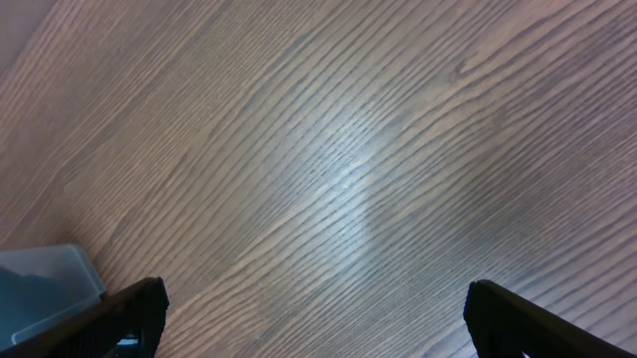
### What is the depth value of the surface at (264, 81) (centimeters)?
31.6cm

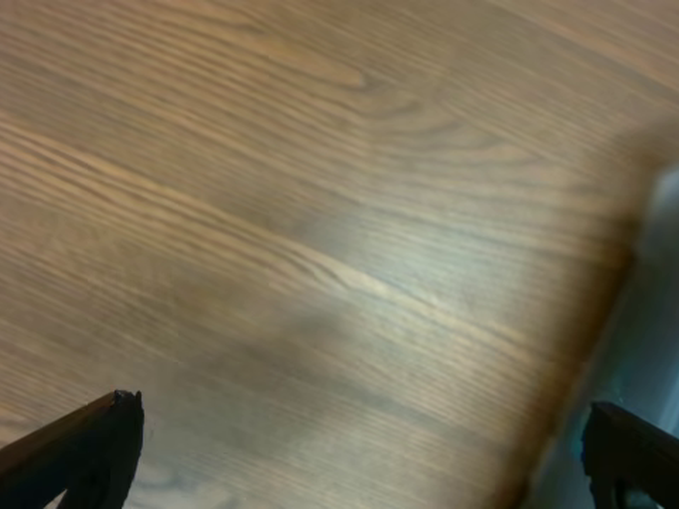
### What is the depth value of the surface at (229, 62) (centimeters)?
30.8cm

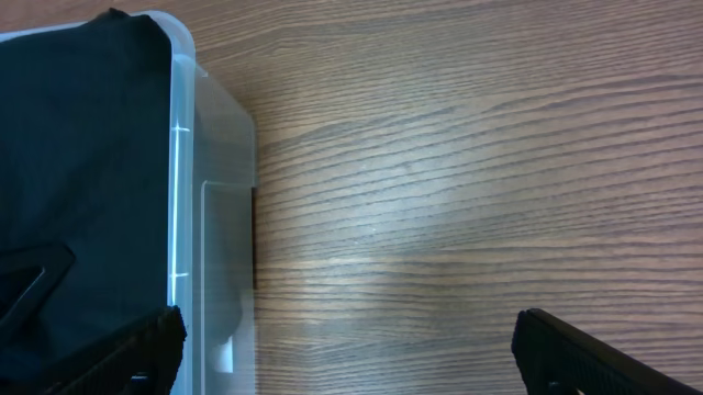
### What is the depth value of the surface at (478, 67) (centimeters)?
30.8cm

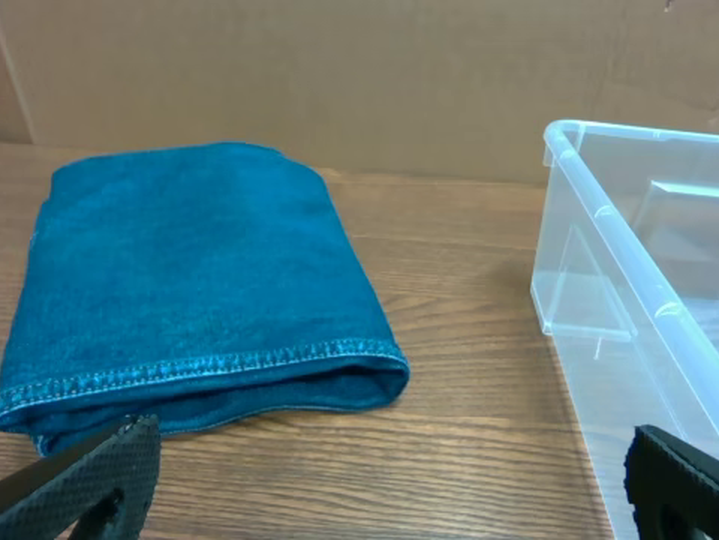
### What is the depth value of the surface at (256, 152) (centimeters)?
47.2cm

